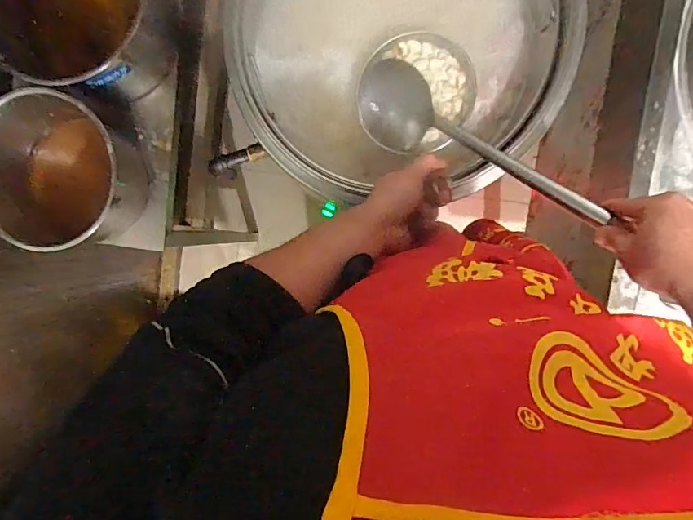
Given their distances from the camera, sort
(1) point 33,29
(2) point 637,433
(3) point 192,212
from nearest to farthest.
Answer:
(2) point 637,433 < (1) point 33,29 < (3) point 192,212

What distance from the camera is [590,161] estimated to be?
0.814 meters

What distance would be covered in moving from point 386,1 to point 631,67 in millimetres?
375

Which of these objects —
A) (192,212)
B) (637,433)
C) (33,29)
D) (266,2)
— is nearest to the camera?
(637,433)

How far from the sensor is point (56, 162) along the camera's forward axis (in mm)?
669

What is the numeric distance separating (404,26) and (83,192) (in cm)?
58.1

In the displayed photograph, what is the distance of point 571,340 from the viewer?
0.281m

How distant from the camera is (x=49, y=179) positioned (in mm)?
664

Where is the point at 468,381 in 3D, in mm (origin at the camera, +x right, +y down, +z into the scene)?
(63, 64, 243)

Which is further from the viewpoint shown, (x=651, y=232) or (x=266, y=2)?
(x=266, y=2)

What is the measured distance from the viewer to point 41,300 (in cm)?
99.2

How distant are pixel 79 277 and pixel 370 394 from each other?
113.6 cm

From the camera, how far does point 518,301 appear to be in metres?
0.333

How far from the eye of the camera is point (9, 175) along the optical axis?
0.601 metres

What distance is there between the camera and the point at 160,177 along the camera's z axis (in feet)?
2.201

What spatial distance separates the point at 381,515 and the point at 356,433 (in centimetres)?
3.8

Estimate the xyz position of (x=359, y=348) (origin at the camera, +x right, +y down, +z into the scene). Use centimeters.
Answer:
(0.6, 4.9, 25.3)

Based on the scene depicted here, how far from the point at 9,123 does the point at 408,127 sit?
0.557 metres

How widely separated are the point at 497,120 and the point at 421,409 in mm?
650

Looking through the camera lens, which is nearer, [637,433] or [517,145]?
[637,433]

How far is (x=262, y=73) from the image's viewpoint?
28.69 inches

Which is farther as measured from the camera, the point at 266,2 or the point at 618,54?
the point at 618,54

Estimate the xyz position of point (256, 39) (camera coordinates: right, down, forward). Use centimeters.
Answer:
(-13.9, -33.2, 71.4)
